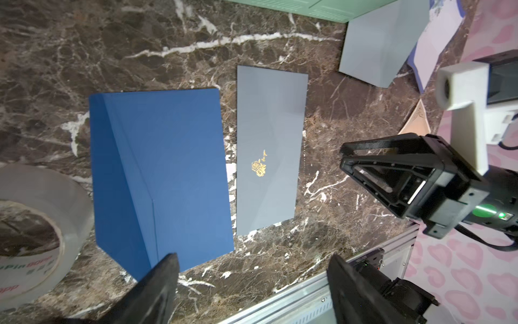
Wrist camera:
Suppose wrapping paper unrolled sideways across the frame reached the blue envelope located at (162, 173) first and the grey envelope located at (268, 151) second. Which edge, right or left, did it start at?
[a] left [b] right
[a]

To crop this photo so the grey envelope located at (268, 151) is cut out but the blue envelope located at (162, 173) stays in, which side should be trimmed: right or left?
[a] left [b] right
[b]

